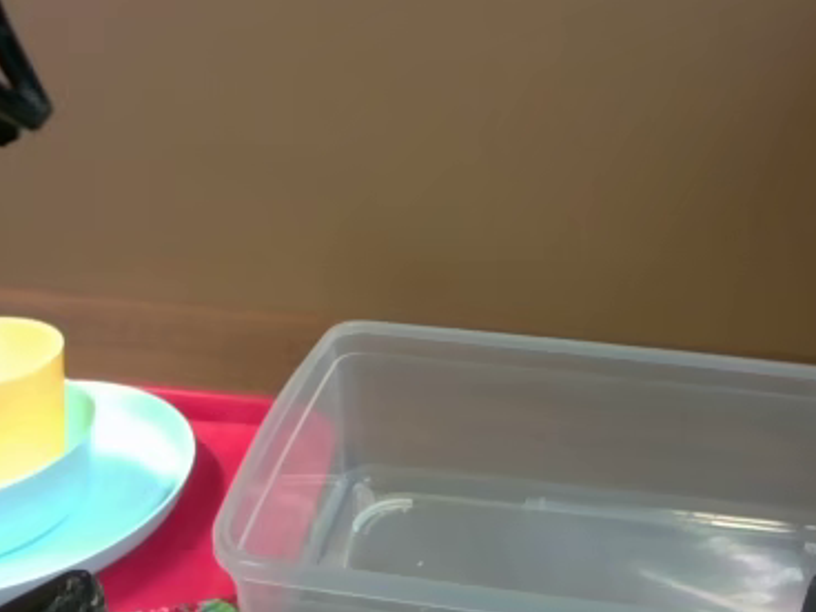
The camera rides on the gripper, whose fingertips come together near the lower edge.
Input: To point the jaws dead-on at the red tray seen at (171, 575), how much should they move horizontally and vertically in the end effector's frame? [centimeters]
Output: left: 13.3 centimeters; down: 16.8 centimeters
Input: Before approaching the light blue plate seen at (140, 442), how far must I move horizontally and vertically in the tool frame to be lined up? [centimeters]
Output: left: 18.4 centimeters; down: 15.5 centimeters
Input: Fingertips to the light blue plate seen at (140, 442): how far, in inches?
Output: 14.7 inches
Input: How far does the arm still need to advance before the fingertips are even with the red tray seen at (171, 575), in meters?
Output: 0.188 meters
